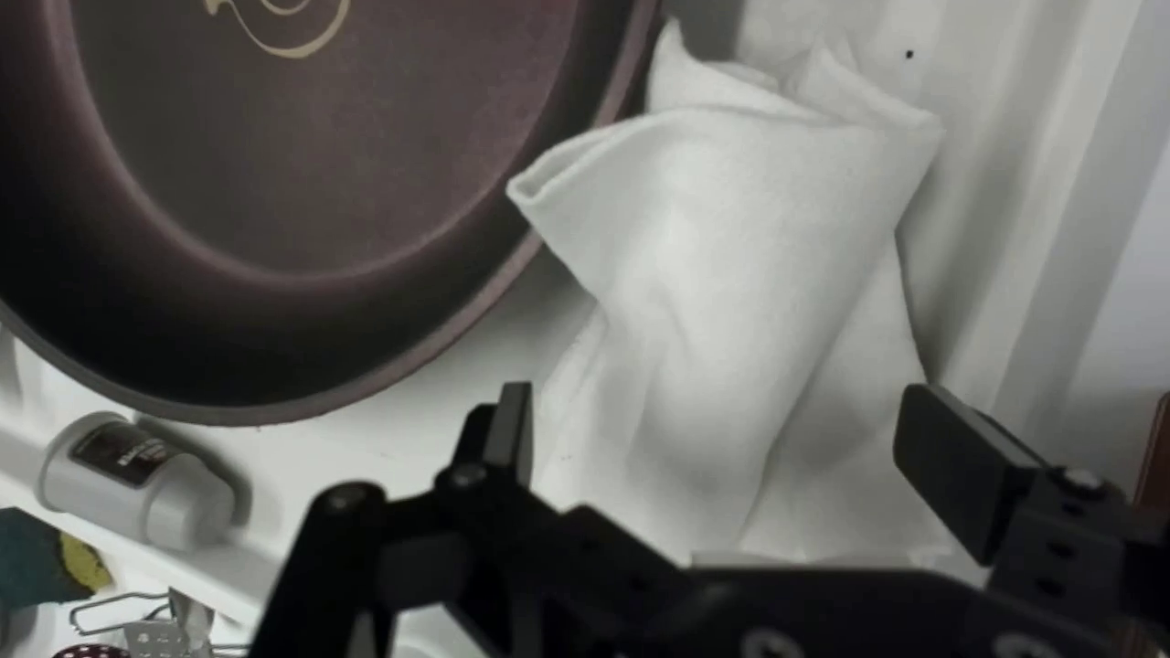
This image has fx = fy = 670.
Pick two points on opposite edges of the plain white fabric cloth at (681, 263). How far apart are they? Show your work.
Physical span ~ 8.2 cm
Edges: (517, 177), (833, 342)
Span in pixels = sqrt((833 - 517)**2 + (342 - 177)**2) = 356 px
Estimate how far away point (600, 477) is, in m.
0.193
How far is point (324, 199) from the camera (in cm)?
25.4
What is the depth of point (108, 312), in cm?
26.1
